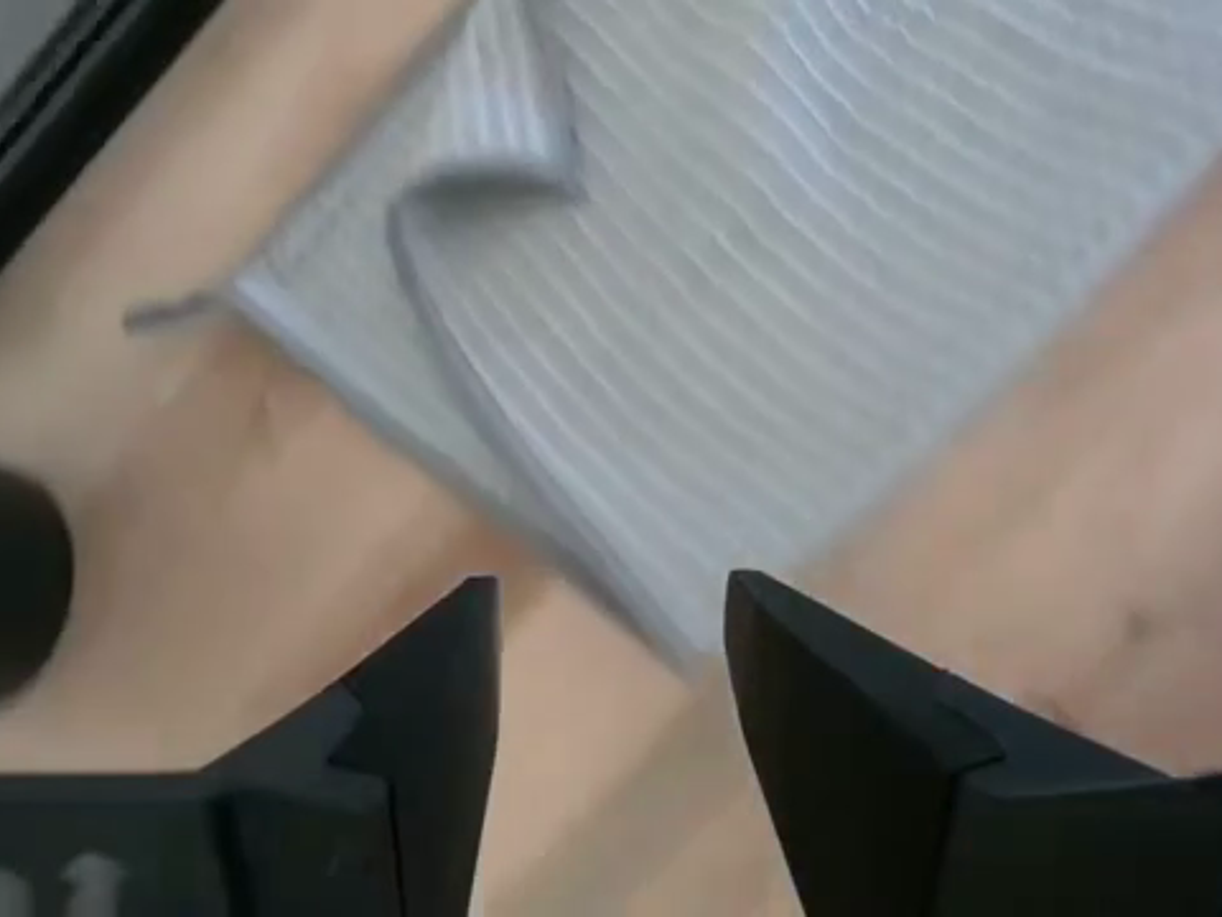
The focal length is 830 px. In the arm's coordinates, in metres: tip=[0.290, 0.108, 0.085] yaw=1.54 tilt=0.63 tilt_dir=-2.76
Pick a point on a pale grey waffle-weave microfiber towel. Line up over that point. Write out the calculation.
Pale grey waffle-weave microfiber towel: at (709, 230)
Going straight down, the gripper lands at: (687, 631)
Gap right in the picture: about 0.010 m
Gap up in the picture: about 0.100 m
Picture right, in the arm's axes = (cos(yaw), sin(yaw)) = (cos(1.54), sin(1.54)) = (0.031, 1.000)
Picture up, in the arm's axes = (-sin(yaw), cos(yaw)) = (-1.000, 0.031)
Move = gap right * picture right + gap up * picture up = 0.010 * (0.031, 1.000) + 0.100 * (-1.000, 0.031) = (-0.100, 0.013) m
New position = tip + move = (0.290, 0.108) + (-0.100, 0.013) = (0.190, 0.121) m
Distance to move = sqrt((-0.100)^2 + 0.013^2) = 0.101 m
Lined up to begin with (within 0.02 m)? 0.101 >= 0.02, so no
